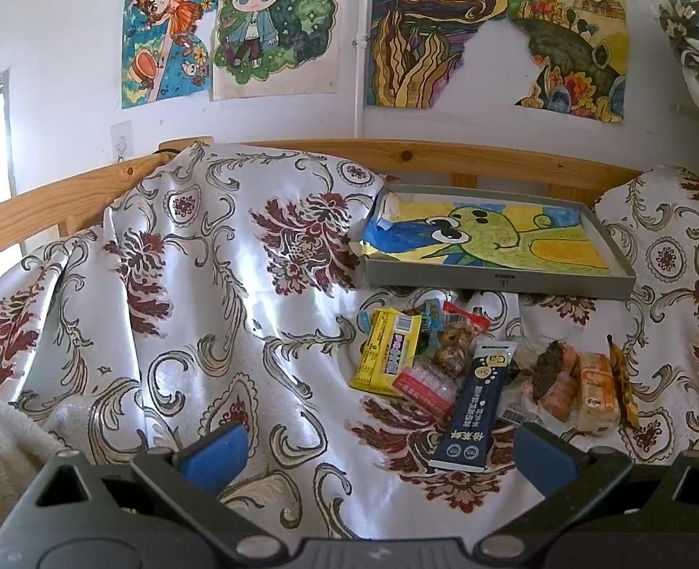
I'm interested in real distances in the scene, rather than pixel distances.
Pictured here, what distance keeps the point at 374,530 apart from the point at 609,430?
0.220 metres

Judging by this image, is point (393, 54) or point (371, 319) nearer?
point (371, 319)

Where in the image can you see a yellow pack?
(388, 352)

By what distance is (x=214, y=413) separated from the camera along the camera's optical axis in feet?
1.082

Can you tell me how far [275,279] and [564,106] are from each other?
0.654 meters

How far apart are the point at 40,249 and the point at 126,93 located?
57.5cm

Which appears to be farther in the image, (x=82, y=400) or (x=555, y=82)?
(x=555, y=82)

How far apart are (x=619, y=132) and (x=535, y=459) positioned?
0.845 m

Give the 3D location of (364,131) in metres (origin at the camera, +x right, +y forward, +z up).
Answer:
(0.025, 0.772, 0.298)

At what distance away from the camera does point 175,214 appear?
511 mm

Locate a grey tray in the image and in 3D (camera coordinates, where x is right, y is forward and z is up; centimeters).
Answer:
(495,279), at (17.4, 47.5, 0.8)

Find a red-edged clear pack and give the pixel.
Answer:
(427, 387)

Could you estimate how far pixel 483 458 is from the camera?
0.965 feet

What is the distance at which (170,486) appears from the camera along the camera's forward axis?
75mm

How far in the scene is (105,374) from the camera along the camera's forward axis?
0.873ft

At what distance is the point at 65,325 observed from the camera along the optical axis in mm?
311

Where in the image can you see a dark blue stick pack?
(474, 404)

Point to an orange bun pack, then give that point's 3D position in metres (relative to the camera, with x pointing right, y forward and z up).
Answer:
[596, 391], at (0.222, 0.318, -0.093)

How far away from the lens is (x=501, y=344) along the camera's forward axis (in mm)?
419

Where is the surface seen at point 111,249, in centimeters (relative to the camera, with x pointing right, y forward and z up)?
(-25.5, 39.2, 4.3)

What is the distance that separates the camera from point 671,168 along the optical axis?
553 mm
